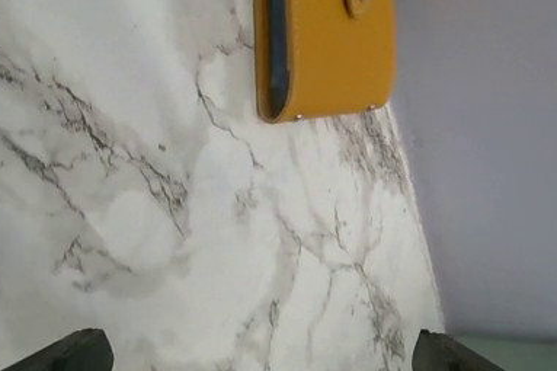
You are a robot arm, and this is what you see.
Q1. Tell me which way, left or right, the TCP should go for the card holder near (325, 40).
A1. right

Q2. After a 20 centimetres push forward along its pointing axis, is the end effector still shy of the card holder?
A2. no

